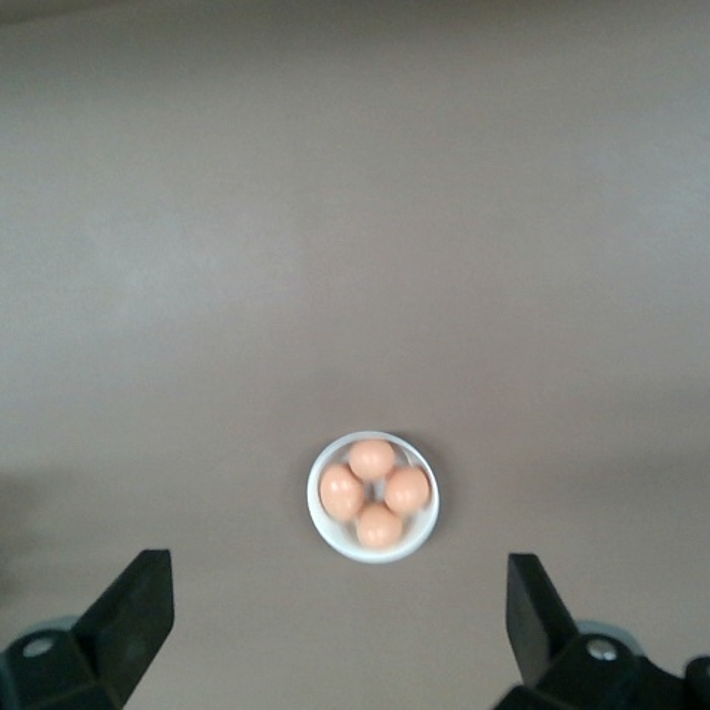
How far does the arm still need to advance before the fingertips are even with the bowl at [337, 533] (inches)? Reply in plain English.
Counting only the direction the gripper points, the bowl at [337, 533] is ahead of the jaw tips by 13.8 inches.
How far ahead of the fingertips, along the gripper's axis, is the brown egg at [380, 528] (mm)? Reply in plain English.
Along the tool axis, the brown egg at [380, 528] sits beyond the tool tip by 333 millimetres.
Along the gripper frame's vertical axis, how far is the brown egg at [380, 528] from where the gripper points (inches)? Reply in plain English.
The TCP, moving up or down in the gripper frame to center on the brown egg at [380, 528], needs to go 5.2 inches down.
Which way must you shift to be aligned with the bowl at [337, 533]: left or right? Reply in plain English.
Relative to my fingers, the bowl at [337, 533] is on my left.
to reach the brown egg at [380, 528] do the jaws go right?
yes
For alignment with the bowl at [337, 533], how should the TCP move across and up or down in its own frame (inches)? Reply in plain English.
The in-plane displacement from the gripper axis to the bowl at [337, 533] amounts to 1.1 inches left and 5.7 inches down.
